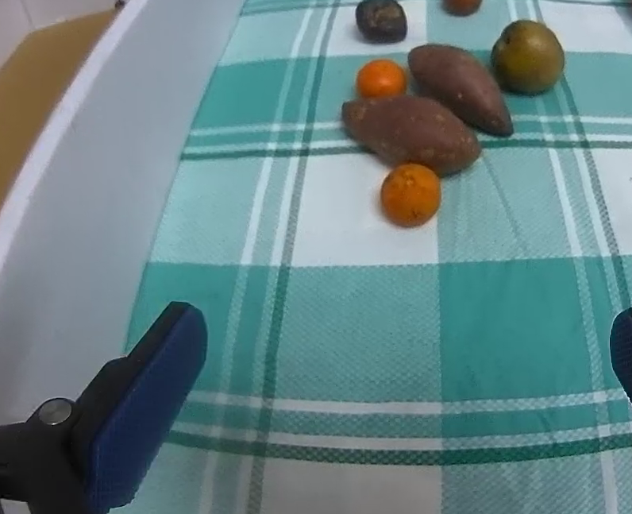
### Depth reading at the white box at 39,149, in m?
0.195 metres

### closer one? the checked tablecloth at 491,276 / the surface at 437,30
the checked tablecloth at 491,276

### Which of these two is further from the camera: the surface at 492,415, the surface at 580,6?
the surface at 580,6

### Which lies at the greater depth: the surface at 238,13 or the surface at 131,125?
the surface at 238,13

